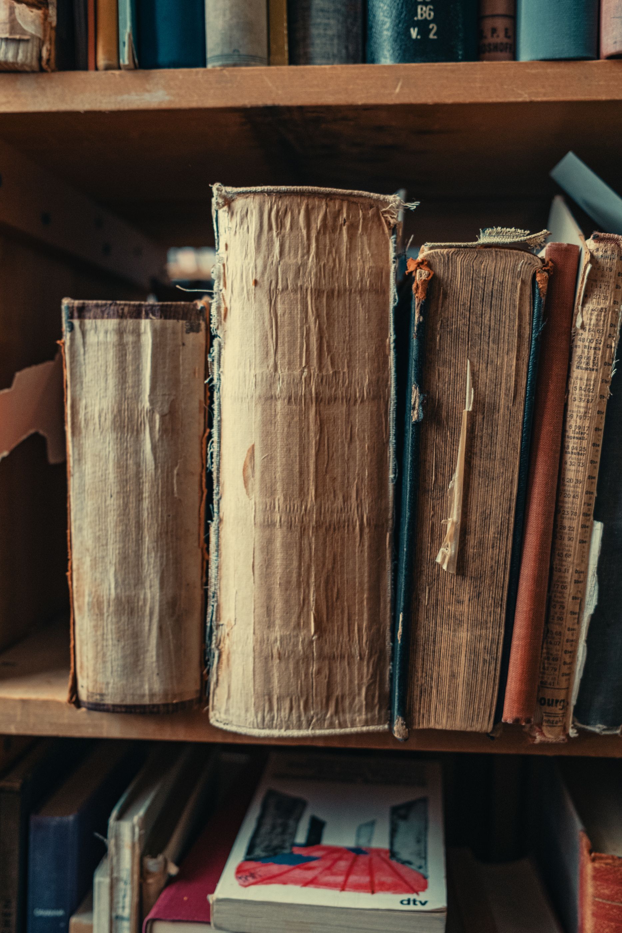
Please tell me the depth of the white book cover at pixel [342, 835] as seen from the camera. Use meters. Approximately 0.537 m.
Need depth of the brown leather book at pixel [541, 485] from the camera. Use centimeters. Its depth is about 43.4 cm.
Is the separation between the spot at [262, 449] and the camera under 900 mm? yes
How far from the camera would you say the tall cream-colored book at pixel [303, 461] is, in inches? I'd say 17.2 in.
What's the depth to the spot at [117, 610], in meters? Roughly 0.461 m from the viewpoint.
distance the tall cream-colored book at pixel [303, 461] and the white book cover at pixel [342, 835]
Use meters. Around 0.234 m.
